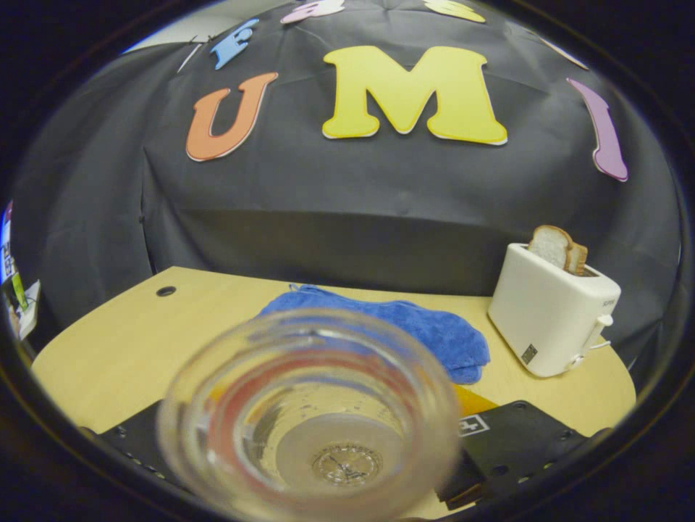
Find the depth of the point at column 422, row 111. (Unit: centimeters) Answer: 38.3 cm
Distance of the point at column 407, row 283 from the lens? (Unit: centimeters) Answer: 52.6 cm
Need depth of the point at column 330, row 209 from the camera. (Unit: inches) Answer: 19.6 in
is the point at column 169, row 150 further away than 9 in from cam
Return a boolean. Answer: true
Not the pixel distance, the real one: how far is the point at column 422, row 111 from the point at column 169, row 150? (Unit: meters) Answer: 0.655 m
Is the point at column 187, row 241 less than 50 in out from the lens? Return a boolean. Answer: true
